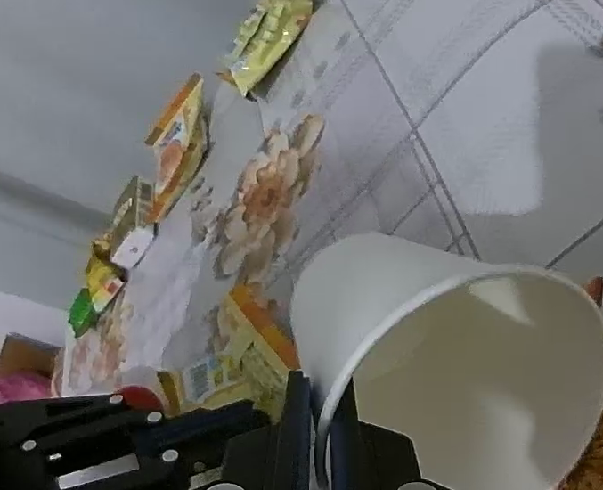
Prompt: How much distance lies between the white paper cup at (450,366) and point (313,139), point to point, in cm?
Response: About 18.1 centimeters, straight-line.

